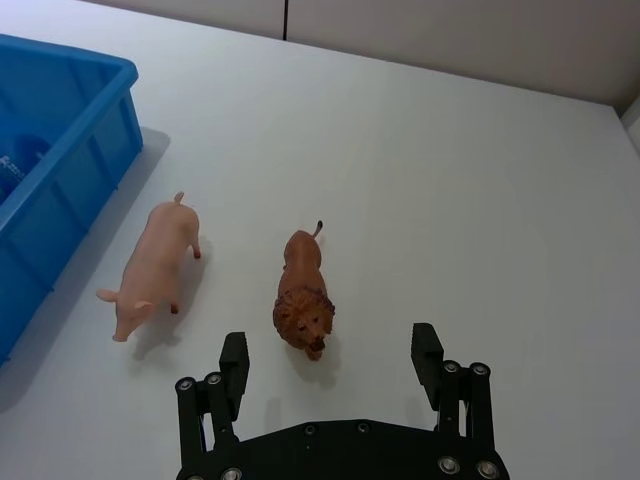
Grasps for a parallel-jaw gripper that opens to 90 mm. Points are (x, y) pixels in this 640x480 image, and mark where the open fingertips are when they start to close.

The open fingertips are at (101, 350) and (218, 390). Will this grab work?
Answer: No

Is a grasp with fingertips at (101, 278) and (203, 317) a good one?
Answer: Yes

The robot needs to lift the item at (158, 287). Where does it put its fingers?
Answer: [[102, 275], [218, 277]]

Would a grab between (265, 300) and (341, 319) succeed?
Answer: Yes

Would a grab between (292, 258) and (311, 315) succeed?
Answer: No

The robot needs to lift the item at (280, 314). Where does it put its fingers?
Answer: [[261, 286], [341, 297]]

